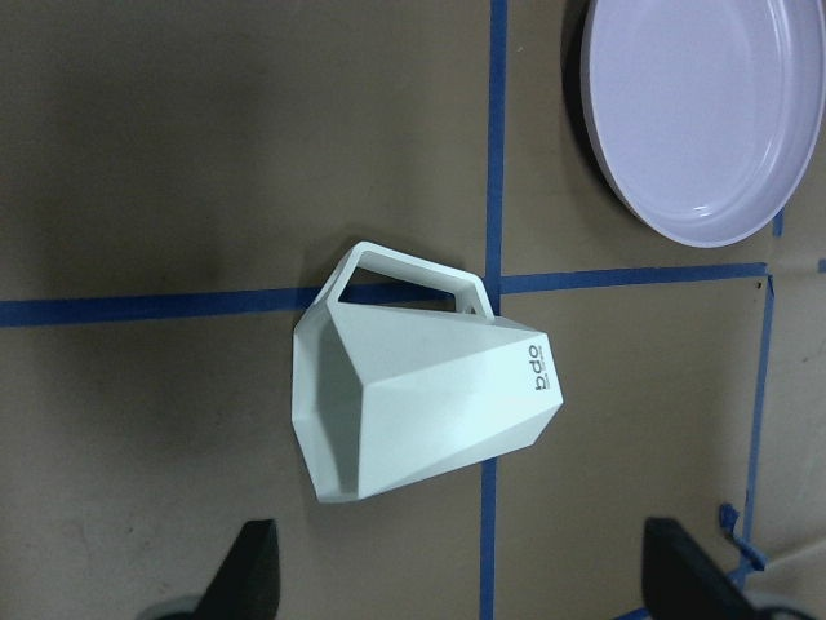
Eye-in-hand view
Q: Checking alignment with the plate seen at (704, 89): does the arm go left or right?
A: right
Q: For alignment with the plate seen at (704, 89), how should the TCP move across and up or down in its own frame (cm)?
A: 16.3 cm right and 17.1 cm up
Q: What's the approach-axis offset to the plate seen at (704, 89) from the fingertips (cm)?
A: about 22.0 cm
